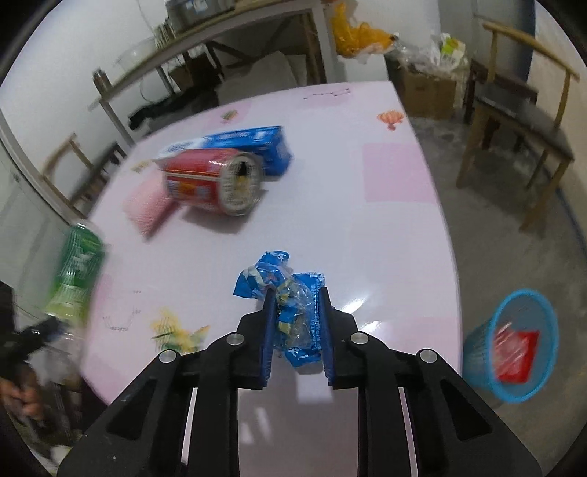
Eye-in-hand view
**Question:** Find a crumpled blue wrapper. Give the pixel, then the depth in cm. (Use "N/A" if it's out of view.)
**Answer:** x=290, y=294, 12 centimetres

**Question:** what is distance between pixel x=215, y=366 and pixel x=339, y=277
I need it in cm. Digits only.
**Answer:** 12

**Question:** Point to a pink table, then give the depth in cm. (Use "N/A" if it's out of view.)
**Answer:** x=385, y=228, 18 centimetres

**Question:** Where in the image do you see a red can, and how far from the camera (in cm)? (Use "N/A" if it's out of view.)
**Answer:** x=212, y=184, 17 centimetres

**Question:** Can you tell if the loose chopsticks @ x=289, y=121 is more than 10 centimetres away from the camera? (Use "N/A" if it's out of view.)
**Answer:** N/A

